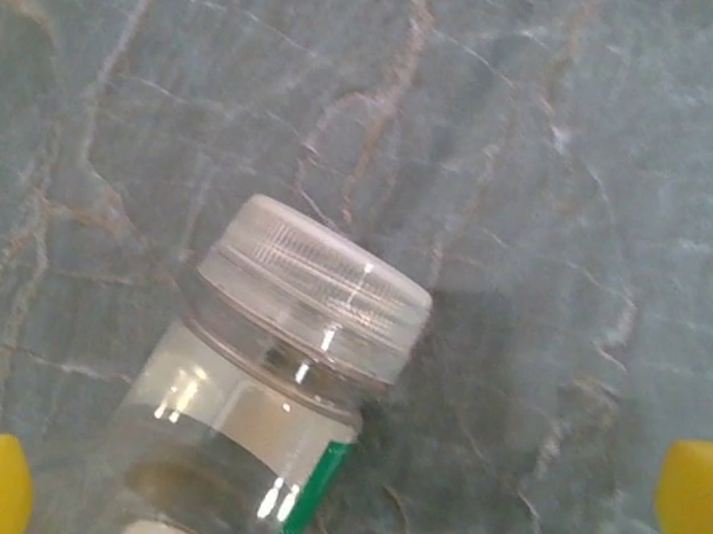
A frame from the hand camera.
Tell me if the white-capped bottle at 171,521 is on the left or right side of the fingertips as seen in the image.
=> left
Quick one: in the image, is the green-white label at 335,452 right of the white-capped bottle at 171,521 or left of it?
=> right
